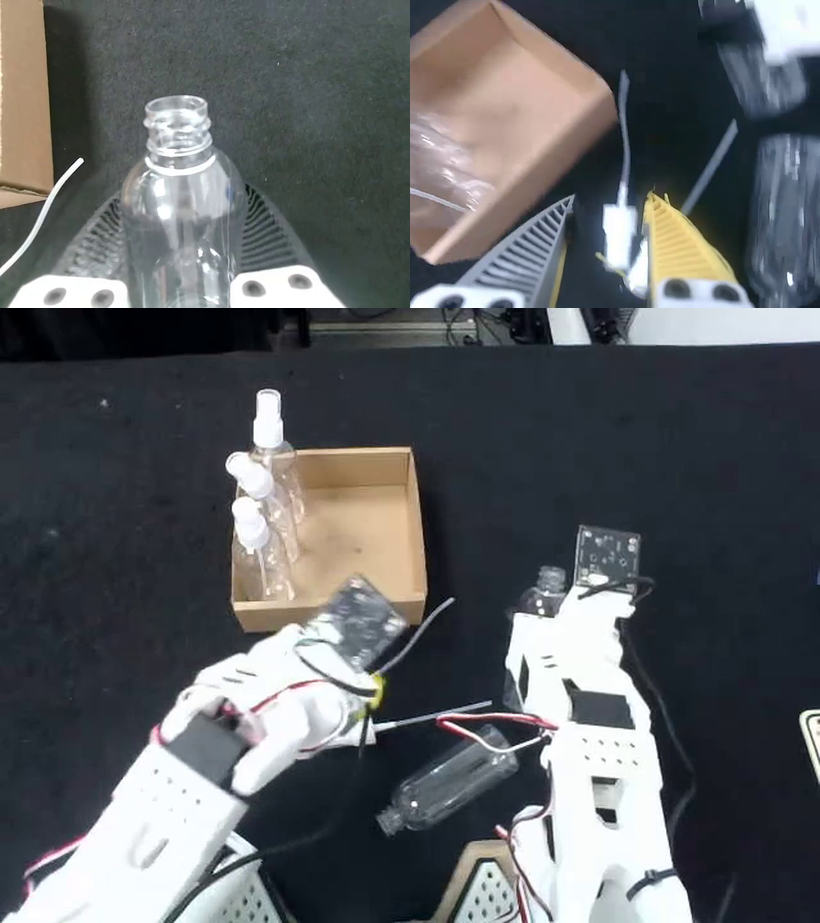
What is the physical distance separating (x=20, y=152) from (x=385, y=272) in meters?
0.206

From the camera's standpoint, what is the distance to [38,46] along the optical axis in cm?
19.1

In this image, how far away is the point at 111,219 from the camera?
4.22 inches

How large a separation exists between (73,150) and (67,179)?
18 millimetres

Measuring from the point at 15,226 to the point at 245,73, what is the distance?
172 mm

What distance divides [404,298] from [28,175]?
0.695 feet

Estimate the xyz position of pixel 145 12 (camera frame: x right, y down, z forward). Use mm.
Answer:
(-39, -99, 209)

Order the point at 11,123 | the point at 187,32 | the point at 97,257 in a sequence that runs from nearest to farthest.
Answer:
the point at 97,257 → the point at 11,123 → the point at 187,32

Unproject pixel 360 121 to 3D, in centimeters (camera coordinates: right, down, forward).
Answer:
(9.8, -1.8, 17.8)

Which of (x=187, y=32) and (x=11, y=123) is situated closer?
(x=11, y=123)

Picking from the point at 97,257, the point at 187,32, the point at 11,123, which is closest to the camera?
the point at 97,257

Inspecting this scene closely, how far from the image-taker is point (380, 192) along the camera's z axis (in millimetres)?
167

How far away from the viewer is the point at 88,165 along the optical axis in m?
0.183

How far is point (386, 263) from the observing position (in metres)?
0.157

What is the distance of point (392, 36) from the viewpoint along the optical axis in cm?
18.8

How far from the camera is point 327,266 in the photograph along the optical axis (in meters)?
0.159

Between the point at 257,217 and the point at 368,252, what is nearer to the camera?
the point at 257,217

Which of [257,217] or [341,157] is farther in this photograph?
[341,157]

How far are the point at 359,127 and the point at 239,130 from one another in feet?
0.236

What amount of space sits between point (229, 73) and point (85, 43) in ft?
0.341

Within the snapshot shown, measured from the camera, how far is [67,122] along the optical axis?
19.2cm

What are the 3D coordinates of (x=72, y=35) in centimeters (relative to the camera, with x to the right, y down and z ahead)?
(-9.1, -8.2, 20.9)

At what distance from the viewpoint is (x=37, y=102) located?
0.178m
